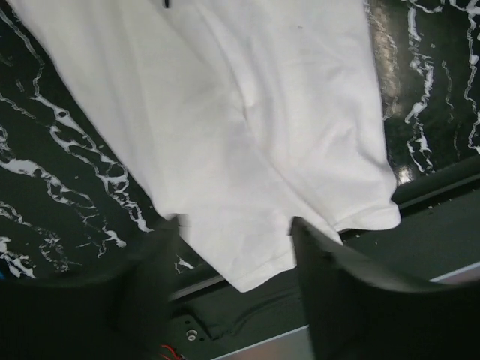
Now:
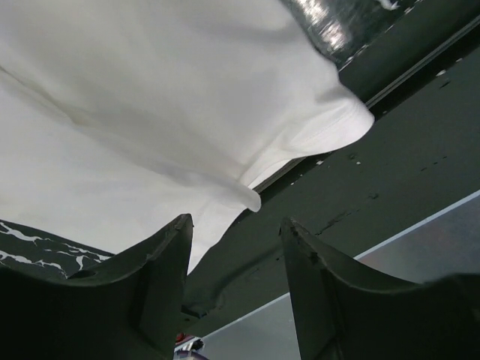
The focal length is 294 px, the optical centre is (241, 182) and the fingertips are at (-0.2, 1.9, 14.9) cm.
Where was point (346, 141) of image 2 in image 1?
[385, 227]
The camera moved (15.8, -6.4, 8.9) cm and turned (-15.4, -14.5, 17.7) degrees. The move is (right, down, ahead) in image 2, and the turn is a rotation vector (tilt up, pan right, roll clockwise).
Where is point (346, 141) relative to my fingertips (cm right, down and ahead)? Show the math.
Same point in image 1: (385, 227)
Lens distortion: small
Without the rotation = (385, 227) rotated by (15.4, 14.5, -17.7) degrees = (491, 81)
Disparity in x = 491 − 346 = 145 px
Pixels from centre = 491 − 241 = 250 px
Depth = (focal length × move right − pixels from centre × move ahead) ÷ disparity = (294 × 15.8 − 250 × 8.9) ÷ 145 = (4645.2 − 2225) ÷ 145 = 2420.2 ÷ 145 = 16.7 cm
Right of the camera = (x − centre x) × depth ÷ focal length = (346 − 241) × 16.7 ÷ 294 = 6.0 cm
Down from the camera = (y − centre y) × depth ÷ focal length = (141 − 182) × 16.7 ÷ 294 = -2.3 cm
Offset = (right, down, depth) − fingertips = (6.0, -2.3, 16.7) − (-0.2, 1.9, 14.9) = (6.2, -4.2, 1.8) cm
Would the fingertips close on that exact spot? no
